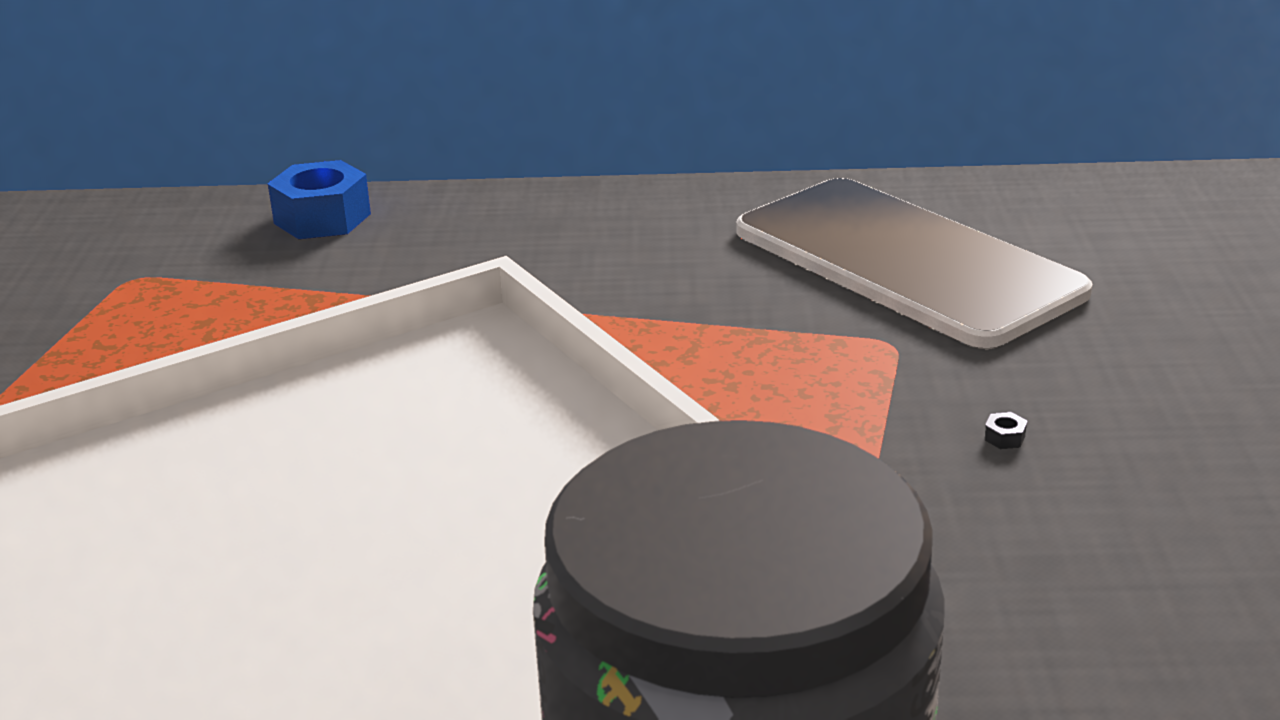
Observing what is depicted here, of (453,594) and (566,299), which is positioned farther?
(566,299)

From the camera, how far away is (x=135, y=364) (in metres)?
0.644

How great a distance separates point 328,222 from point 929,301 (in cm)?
27.2

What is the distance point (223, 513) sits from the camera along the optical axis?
550 mm

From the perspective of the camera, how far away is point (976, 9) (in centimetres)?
104.1

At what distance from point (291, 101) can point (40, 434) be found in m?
0.524

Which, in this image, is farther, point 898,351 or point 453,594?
point 898,351

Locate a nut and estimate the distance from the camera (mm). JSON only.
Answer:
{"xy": [319, 199], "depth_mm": 732}

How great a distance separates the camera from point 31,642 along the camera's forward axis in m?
0.495

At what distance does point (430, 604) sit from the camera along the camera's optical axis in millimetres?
505

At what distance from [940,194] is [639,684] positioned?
0.478m

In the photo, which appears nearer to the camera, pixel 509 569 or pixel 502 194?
pixel 509 569

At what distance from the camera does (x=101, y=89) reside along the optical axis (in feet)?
3.514

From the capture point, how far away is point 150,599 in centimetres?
51.1

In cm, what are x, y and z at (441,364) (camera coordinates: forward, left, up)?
(63.2, 7.6, -0.2)

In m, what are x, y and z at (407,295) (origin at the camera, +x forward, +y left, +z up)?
(0.648, 0.092, 0.025)

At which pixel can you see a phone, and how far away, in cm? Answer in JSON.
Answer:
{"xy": [916, 262], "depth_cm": 68.3}

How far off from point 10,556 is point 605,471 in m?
0.264

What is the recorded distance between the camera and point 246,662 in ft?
1.588
